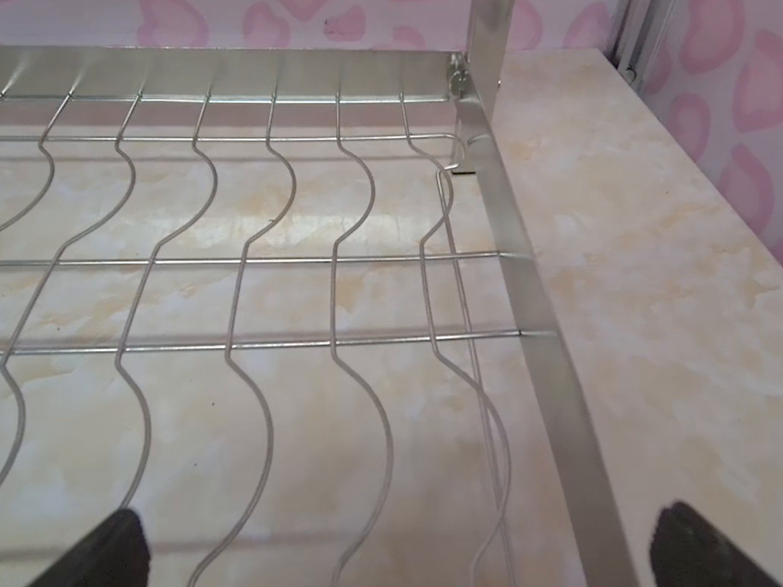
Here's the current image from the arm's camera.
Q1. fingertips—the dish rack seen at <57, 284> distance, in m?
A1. Approximately 0.237 meters.

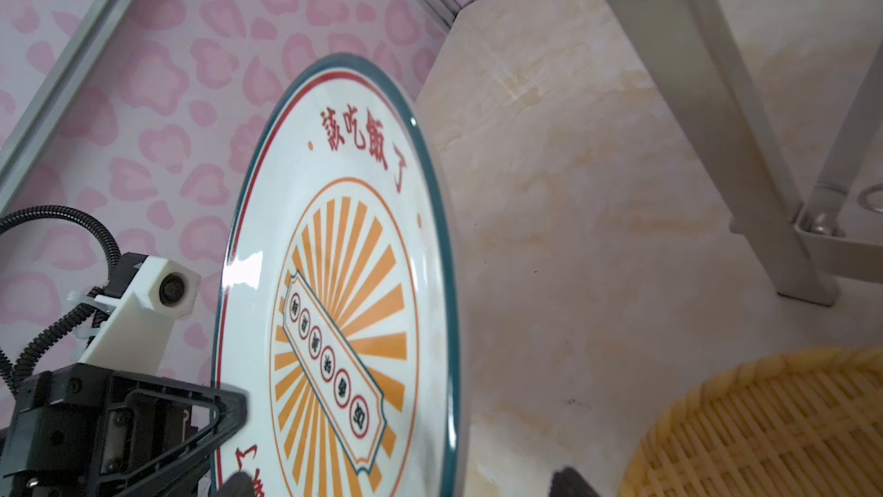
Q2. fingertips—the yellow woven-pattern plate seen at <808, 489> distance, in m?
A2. Approximately 0.182 meters.

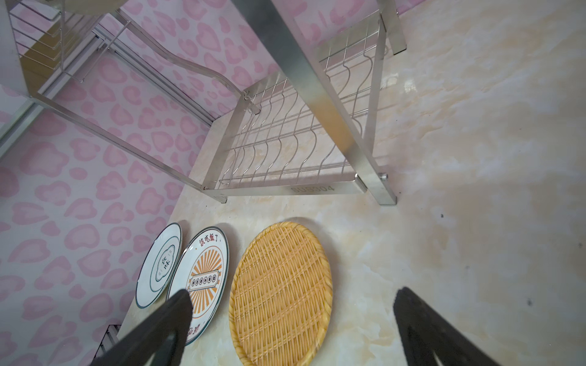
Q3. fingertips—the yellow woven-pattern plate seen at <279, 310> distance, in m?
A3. Approximately 0.211 meters.

